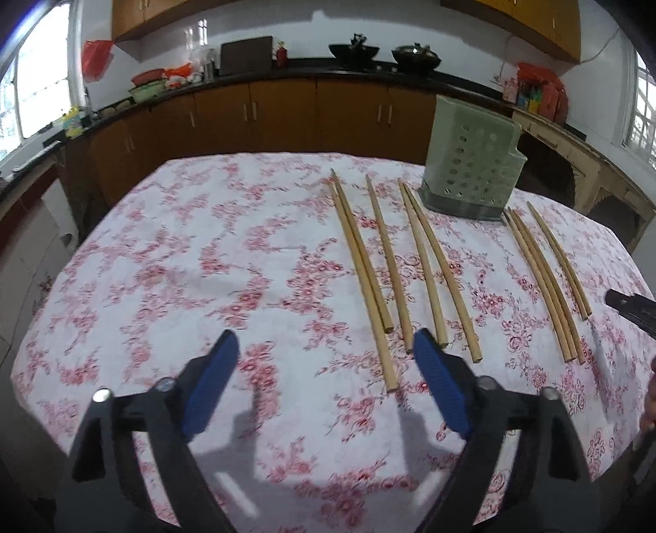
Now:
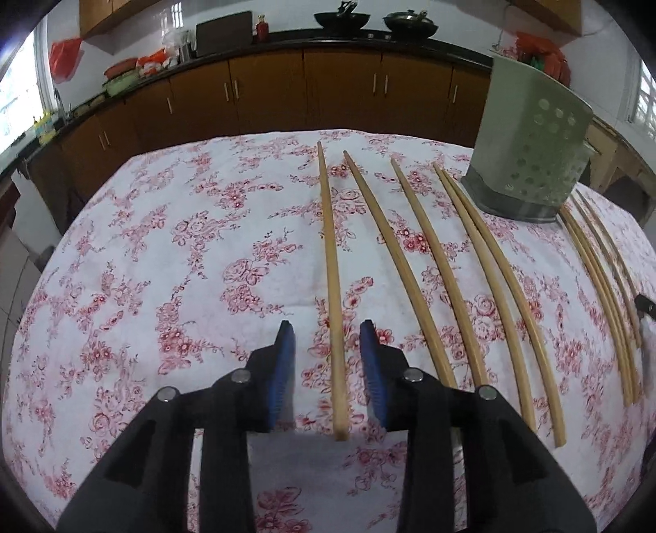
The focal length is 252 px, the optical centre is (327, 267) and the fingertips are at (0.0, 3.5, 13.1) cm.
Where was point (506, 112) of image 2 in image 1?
[442, 137]
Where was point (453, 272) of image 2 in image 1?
[391, 240]
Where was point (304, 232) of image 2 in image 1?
[298, 215]
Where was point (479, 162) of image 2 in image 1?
[428, 175]
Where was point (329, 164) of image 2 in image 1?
[321, 177]
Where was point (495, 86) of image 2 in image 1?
[437, 116]
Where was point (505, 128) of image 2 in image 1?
[441, 148]
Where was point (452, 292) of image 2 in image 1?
[387, 250]
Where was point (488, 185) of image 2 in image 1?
[431, 190]
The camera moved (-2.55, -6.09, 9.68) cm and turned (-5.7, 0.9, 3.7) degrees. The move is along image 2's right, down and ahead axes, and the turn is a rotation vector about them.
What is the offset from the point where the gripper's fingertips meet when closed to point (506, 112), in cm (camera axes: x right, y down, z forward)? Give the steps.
Match in image 1: (442, 137)
Lens distortion: too large to triangulate
Depth ≈ 13.6 cm
Right of the camera ≈ 14.6 cm
Down from the camera ≈ -12.6 cm
From the fingertips = (right, down, depth) - fingertips = (14.6, -12.6, 13.6) - (0.0, 3.5, 13.1) = (14.6, -16.1, 0.5) cm
Between the fingers? no
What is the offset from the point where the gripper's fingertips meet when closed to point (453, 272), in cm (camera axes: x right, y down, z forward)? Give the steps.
Match in image 1: (391, 240)
Lens distortion: too large to triangulate
Depth ≈ 15.6 cm
Right of the camera ≈ 8.6 cm
Down from the camera ≈ 0.3 cm
From the fingertips = (right, down, depth) - fingertips = (8.6, 0.3, 15.6) - (0.0, 3.5, 13.1) = (8.6, -3.2, 2.5) cm
Between the fingers? no
